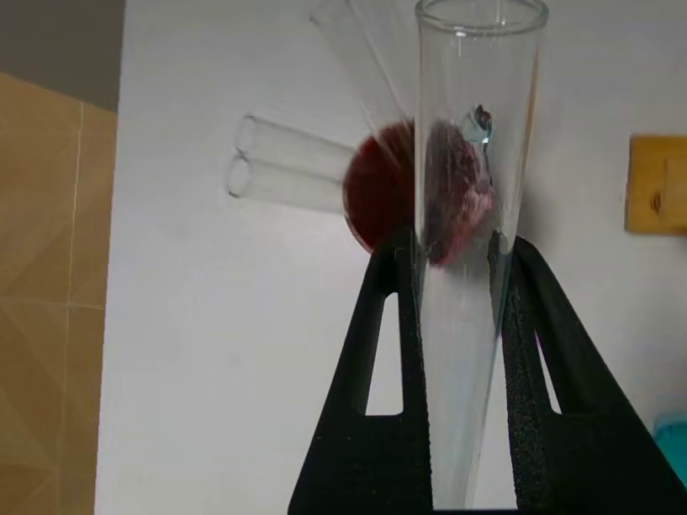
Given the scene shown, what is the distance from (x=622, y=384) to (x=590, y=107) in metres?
0.19

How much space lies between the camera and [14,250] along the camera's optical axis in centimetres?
148.9

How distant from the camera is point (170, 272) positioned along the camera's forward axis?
1.480 ft

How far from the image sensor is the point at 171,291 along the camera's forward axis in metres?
0.45

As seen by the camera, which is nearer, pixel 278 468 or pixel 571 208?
pixel 571 208

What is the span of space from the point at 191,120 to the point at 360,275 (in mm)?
187

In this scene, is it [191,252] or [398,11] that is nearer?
[398,11]

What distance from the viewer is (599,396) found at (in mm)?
80

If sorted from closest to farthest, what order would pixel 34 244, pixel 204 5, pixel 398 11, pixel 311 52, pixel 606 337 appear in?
pixel 606 337
pixel 398 11
pixel 311 52
pixel 204 5
pixel 34 244

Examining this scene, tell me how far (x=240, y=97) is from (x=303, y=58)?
0.192 feet

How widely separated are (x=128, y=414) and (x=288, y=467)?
14.2cm

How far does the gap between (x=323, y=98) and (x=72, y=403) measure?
1.29 m

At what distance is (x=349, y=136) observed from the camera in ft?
1.34

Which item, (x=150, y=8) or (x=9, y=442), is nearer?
(x=150, y=8)

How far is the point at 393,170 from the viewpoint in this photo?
326 millimetres

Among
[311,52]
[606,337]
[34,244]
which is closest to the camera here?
[606,337]

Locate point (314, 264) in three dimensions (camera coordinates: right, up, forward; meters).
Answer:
(-0.020, -0.005, 0.414)

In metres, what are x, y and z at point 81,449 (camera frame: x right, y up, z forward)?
(-0.638, -0.473, 1.411)

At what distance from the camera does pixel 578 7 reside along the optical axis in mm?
358

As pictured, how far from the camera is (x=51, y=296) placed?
144.5 cm

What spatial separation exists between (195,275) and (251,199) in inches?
2.99

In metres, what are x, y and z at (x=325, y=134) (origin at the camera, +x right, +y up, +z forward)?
(-0.013, 0.092, 0.415)

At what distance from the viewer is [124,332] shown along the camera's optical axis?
0.46 m
